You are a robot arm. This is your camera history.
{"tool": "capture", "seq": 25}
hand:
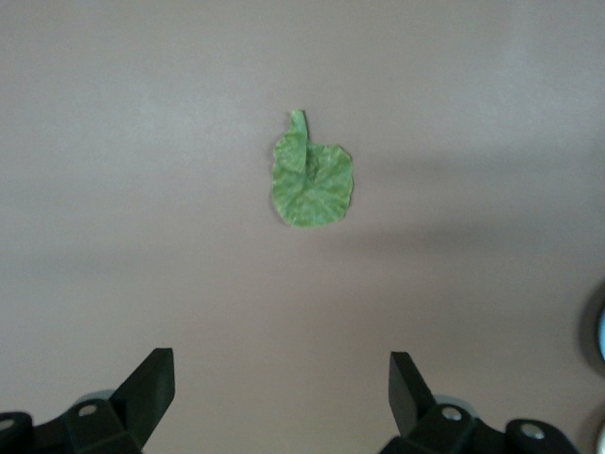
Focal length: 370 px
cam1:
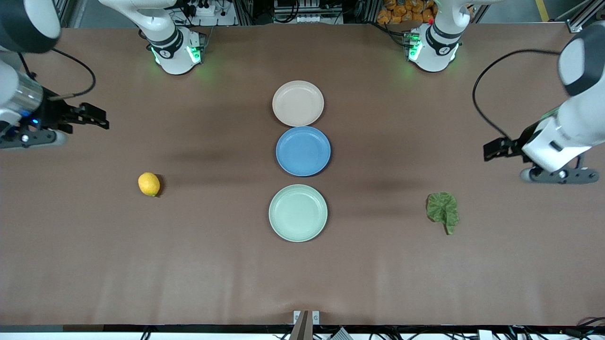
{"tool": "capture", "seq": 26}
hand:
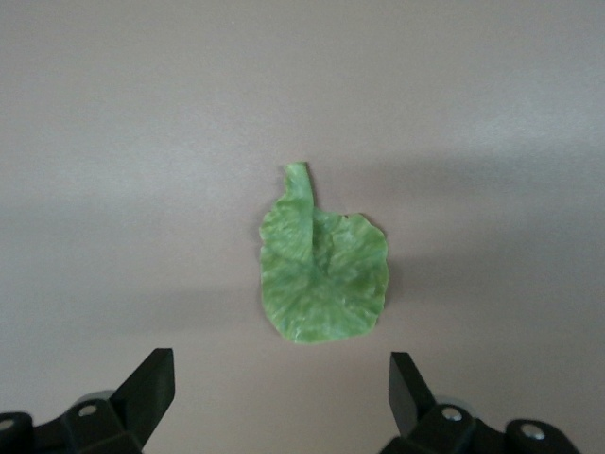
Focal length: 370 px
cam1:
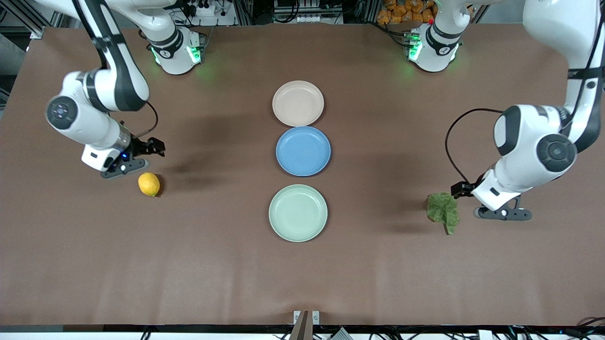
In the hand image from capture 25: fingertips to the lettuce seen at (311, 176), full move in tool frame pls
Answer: Right: 0.017 m, up: 0.105 m and forward: 0.314 m
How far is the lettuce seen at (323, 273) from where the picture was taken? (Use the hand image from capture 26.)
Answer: 0.299 m
